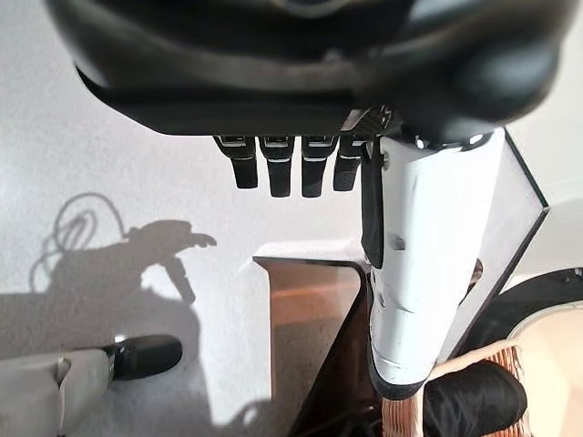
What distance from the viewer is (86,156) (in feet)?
1.751

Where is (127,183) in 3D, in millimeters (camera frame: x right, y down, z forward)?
(-325, -60, 559)

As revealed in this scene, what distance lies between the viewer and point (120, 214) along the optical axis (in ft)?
1.775

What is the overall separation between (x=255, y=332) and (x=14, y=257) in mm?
431

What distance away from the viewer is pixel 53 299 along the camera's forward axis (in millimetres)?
467

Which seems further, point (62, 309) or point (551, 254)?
point (551, 254)

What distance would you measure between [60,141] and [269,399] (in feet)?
2.073

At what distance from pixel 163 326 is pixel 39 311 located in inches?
7.24

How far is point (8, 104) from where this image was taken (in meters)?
0.488

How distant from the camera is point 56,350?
0.456 meters

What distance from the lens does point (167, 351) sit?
526 mm

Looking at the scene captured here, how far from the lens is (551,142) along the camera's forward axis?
127.0cm

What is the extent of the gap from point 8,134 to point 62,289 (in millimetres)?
271

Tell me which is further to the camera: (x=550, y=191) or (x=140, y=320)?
(x=550, y=191)

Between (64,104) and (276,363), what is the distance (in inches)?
25.73

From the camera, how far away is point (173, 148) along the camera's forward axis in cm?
62.0

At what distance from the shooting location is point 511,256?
4.056 ft

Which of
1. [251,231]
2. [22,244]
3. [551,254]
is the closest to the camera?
[22,244]

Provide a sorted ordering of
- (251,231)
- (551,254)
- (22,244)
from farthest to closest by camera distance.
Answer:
(551,254), (251,231), (22,244)

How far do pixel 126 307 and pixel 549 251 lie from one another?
1.464 m

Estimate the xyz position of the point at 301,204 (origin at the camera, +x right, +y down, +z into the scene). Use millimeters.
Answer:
(7, -27, 764)

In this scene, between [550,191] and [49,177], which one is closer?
[49,177]

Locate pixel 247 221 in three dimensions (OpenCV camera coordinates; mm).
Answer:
(-119, 15, 672)
